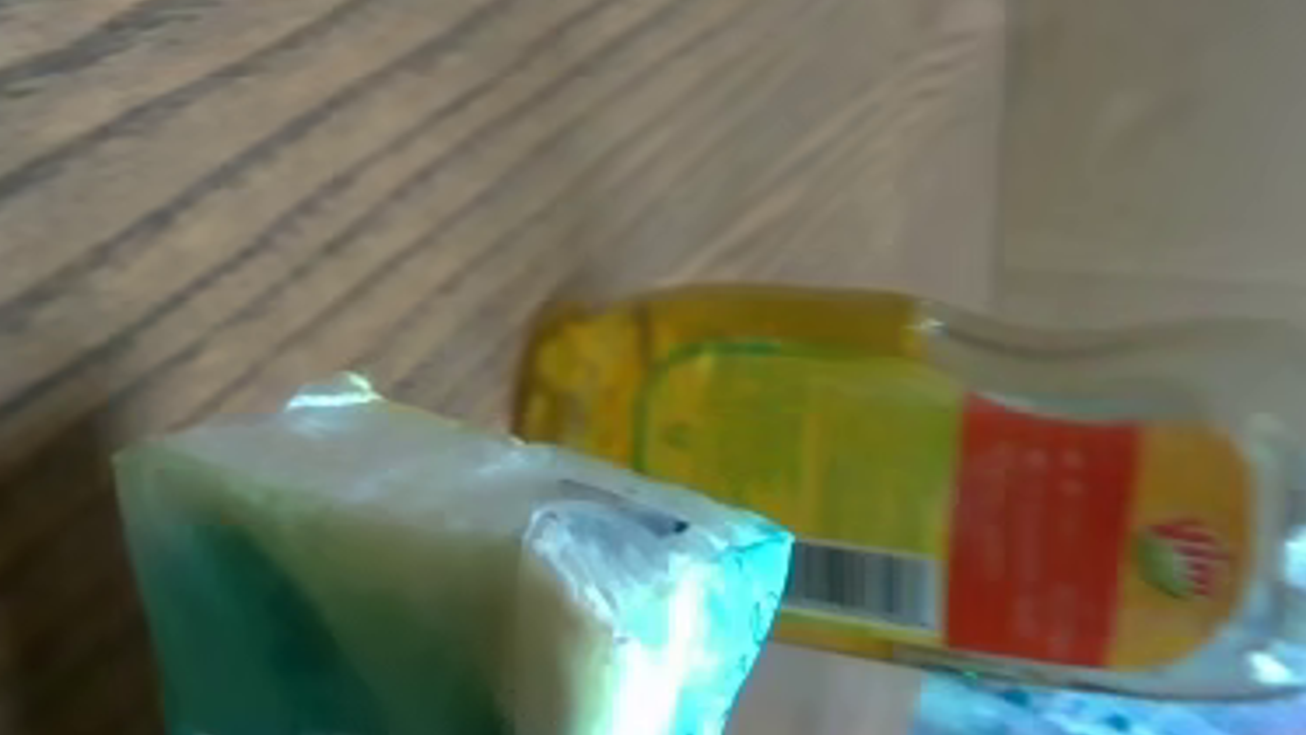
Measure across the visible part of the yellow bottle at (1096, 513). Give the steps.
Actual size ≈ 5.5 cm
Endpoints: (1083, 685), (1110, 333)
Size in the image = √((1110 - 1083)² + (685 - 333)²) = 353 px
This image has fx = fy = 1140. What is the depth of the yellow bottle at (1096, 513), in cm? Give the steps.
Depth = focal length · actual size / size in the image = 1140 · 5.5 / 353 = 17.8 cm
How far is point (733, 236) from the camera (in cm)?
29.5
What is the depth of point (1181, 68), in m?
0.733
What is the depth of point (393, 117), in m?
0.160
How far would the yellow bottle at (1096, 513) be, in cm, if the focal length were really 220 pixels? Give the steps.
Depth = focal length · actual size / size in the image = 220 · 5.5 / 353 = 3.4 cm
